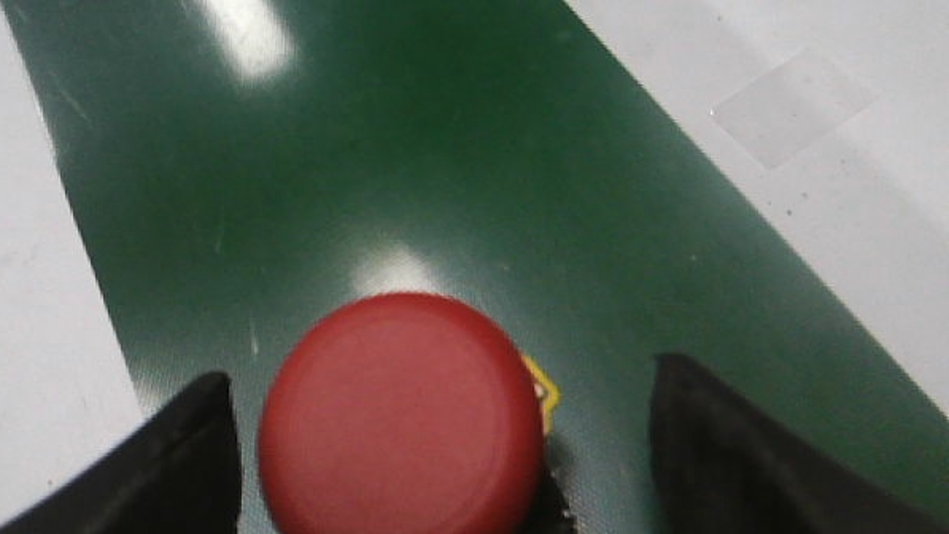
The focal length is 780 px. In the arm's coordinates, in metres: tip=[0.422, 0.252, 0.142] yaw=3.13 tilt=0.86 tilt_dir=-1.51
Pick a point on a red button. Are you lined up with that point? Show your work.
Red button: at (399, 444)
Spot straight below the gripper: (455, 425)
Offset right in the image ≈ -0.006 m
Offset up in the image ≈ -0.006 m
Image right, in the arm's axes = (cos(yaw), sin(yaw)) = (cos(3.13), sin(3.13)) = (-1.000, 0.012)
Image up, in the arm's axes = (-sin(yaw), cos(yaw)) = (-0.012, -1.000)
Move = offset right * image right + offset up * image up = -0.006 * (-1.000, 0.012) + (-0.006) * (-0.012, -1.000) = (0.006, 0.006) m
Goal = tip + move = (0.422, 0.252) + (0.006, 0.006) = (0.428, 0.258) m
Length of the move = sqrt(0.006^2 + 0.006^2) = 0.008 m
Lined up (within 0.02 m)? 0.008 < 0.02, so yes
